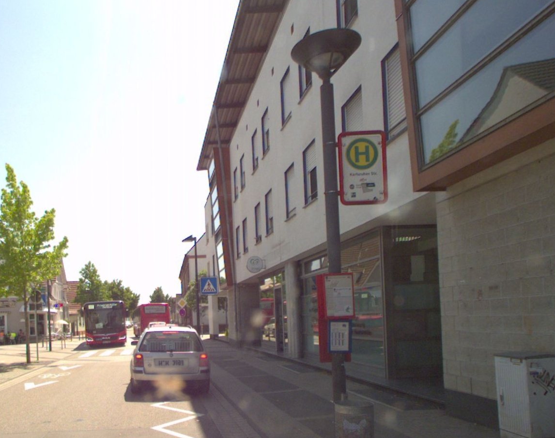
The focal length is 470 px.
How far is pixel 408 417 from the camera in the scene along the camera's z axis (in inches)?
267

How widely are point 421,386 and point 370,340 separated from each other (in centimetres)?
197

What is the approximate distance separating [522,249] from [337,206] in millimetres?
2236

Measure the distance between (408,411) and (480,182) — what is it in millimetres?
3234

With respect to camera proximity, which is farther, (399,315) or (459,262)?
(399,315)

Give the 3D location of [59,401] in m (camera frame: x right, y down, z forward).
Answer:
(-4.26, 3.46, 8.16)

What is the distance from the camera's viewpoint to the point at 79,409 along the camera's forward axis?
7.27 meters

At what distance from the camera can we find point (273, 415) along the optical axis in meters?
7.10

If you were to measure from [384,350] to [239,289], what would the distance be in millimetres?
14023

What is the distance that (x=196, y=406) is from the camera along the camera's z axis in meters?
7.82

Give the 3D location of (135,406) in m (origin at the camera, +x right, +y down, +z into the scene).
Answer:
(-2.49, 3.27, 7.69)

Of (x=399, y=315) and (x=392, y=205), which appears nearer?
(x=392, y=205)

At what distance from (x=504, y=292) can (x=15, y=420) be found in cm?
703

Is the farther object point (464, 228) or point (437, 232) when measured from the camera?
point (437, 232)

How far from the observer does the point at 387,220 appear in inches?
391

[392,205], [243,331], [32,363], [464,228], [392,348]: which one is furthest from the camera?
[243,331]

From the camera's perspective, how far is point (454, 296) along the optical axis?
279 inches

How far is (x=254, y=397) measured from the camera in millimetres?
8819

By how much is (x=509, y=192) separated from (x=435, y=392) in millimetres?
3392

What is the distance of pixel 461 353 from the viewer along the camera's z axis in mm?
6880

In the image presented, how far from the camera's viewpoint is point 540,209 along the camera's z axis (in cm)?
583

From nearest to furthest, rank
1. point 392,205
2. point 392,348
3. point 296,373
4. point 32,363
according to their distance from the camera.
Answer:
1. point 392,205
2. point 392,348
3. point 296,373
4. point 32,363

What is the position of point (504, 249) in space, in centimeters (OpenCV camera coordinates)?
(250, 42, 627)
